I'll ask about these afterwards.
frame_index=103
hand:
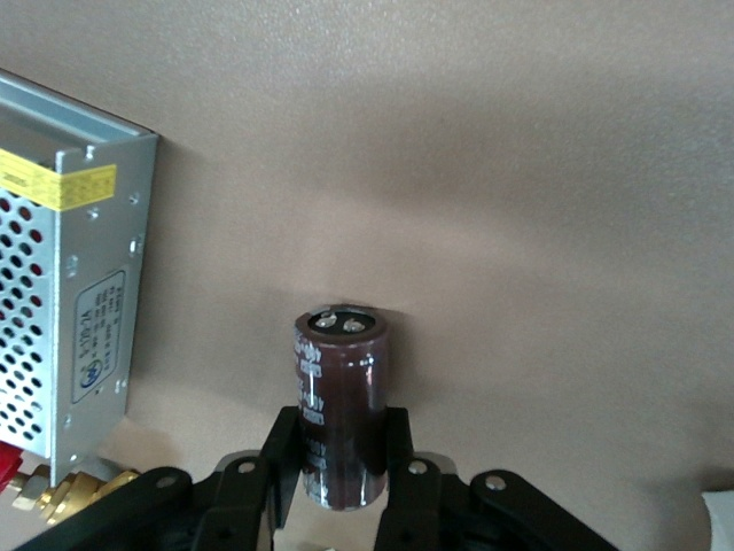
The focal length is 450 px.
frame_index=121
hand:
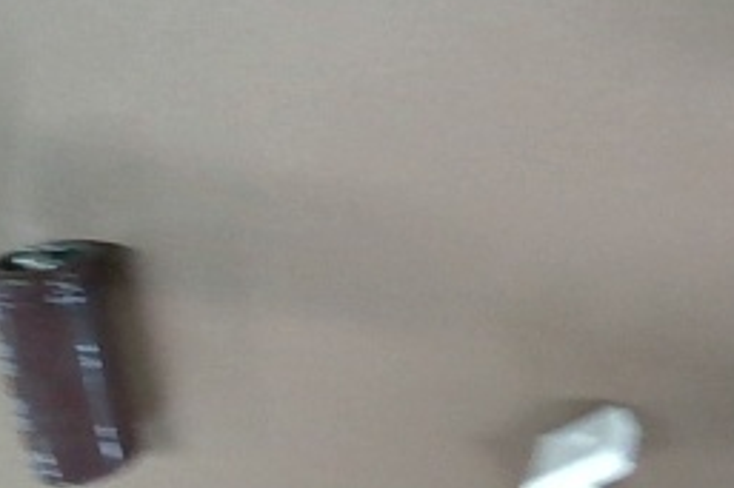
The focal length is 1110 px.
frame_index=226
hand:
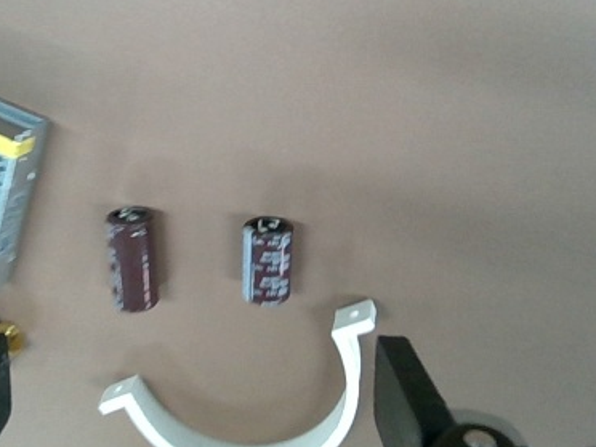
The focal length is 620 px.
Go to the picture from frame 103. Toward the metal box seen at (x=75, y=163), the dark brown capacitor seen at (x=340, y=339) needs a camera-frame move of 66 mm left, 47 mm up and 20 mm back.
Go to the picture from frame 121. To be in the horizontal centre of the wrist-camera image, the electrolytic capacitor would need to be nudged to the right.
